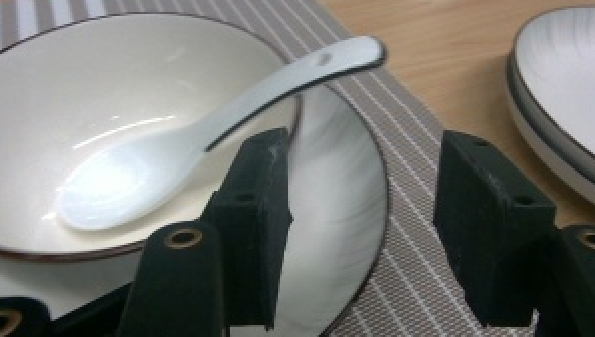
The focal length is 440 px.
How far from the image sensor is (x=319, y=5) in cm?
33.8

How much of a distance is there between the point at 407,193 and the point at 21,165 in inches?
6.38

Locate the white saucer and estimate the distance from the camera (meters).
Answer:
[341, 213], 0.188 meters

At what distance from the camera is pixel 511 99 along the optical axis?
8.58 inches

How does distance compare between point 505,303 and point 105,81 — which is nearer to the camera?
point 505,303

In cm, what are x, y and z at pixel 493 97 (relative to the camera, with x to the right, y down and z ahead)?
(12.3, -4.5, 26.4)

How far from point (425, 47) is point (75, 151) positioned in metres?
0.231

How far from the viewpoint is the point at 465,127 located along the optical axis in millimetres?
246

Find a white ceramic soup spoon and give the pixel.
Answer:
[201,127]

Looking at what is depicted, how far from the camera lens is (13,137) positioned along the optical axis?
160mm

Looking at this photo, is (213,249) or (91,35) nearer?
(213,249)

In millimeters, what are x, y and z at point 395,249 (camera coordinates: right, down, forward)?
(44, 36, 192)

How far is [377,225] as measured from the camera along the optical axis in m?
0.163

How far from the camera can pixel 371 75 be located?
0.278 meters

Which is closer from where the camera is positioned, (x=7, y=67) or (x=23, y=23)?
(x=7, y=67)

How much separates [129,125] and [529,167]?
0.200 meters

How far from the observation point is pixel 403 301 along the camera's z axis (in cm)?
17.5

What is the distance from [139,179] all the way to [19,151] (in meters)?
0.044

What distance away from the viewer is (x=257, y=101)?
0.155 meters
